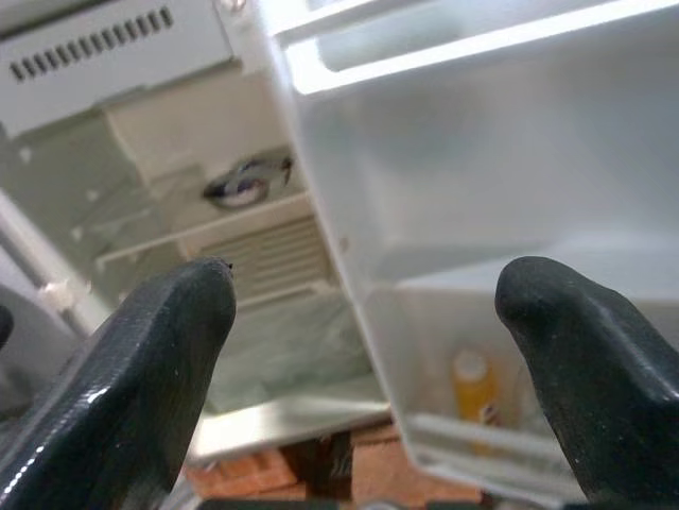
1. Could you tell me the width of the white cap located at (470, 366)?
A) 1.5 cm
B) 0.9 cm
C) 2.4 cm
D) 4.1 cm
D)
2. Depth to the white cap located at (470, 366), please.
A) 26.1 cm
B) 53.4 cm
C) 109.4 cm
B)
